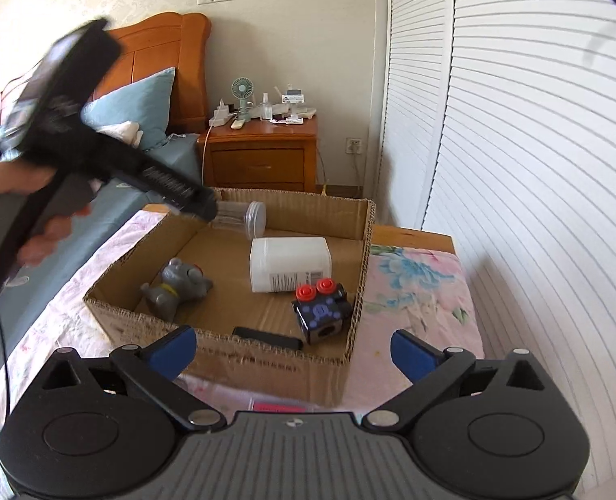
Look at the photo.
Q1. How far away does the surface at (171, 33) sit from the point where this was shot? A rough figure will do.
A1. 102 cm

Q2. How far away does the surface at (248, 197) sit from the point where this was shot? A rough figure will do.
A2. 42 cm

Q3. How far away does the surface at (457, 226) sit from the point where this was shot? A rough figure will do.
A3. 60 cm

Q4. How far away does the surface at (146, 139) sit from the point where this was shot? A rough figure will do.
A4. 105 cm

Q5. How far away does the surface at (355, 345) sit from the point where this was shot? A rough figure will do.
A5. 29 cm

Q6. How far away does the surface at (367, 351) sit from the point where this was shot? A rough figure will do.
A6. 29 cm

